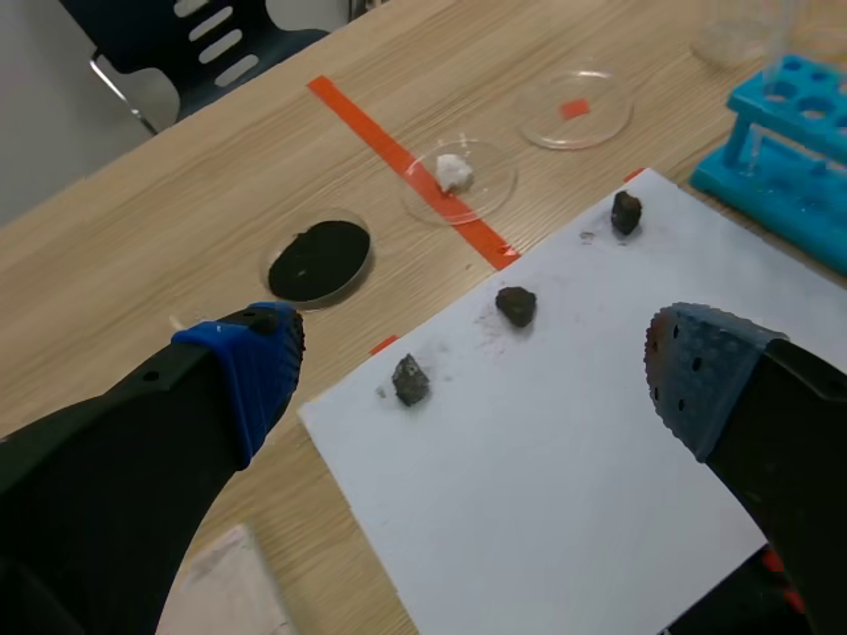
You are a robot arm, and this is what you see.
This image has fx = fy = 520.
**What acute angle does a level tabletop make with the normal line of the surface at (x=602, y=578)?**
Approx. 90°.

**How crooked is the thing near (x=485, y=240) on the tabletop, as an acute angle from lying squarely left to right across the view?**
Approx. 57°.

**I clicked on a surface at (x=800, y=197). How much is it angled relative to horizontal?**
Approx. 4°.

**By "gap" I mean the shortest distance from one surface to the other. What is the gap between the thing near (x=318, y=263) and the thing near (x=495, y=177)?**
Approx. 3.4 centimetres.

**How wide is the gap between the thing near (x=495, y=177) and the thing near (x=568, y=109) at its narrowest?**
Approx. 2.2 centimetres.

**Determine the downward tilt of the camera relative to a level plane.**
Approx. 55°.

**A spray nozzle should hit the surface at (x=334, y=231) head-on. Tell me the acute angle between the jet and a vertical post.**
Approx. 3°.

